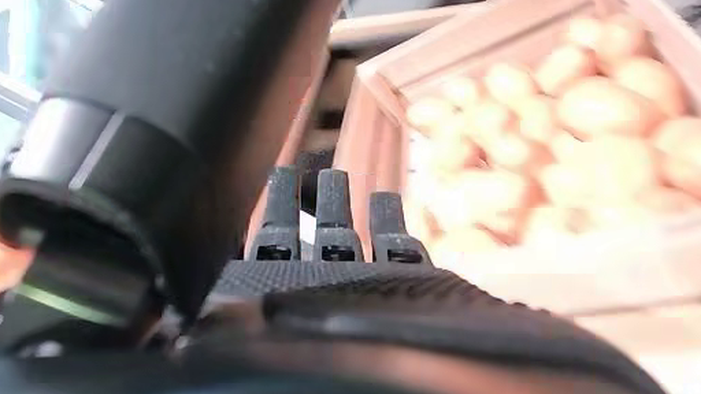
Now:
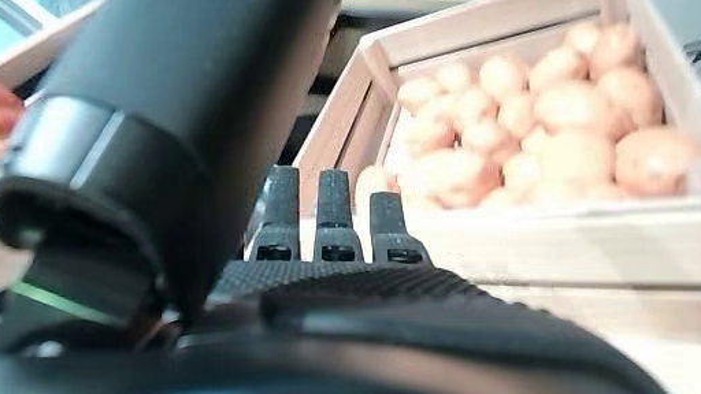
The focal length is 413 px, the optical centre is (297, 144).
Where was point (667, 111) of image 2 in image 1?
[694, 98]
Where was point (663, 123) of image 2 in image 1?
[693, 111]
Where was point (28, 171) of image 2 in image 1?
on the gripper
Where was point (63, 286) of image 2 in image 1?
on the gripper
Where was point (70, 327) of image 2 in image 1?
on the gripper
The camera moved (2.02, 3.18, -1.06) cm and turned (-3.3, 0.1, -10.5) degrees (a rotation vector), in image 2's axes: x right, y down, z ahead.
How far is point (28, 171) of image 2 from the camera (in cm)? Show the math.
Match in image 1: it moves with the camera, so can't triangulate
Depth by eye ~ 4.9 cm
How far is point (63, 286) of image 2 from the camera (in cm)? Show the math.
Match in image 1: it moves with the camera, so can't triangulate
Depth by eye ~ 5.3 cm
